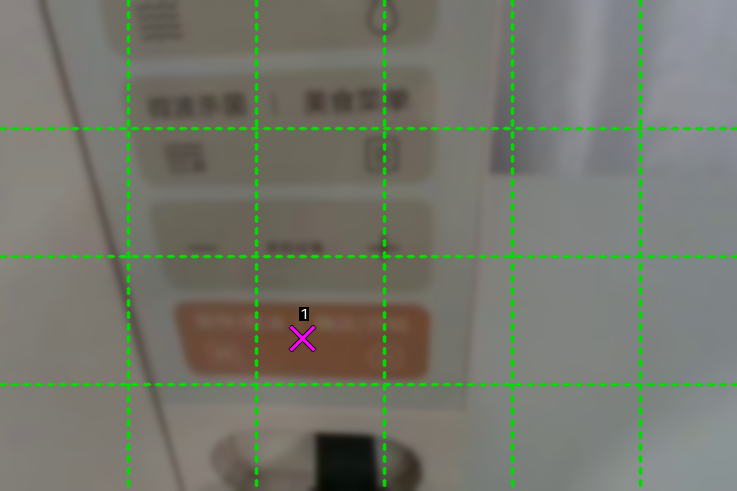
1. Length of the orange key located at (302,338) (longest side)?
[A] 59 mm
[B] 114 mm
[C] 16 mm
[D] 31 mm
A
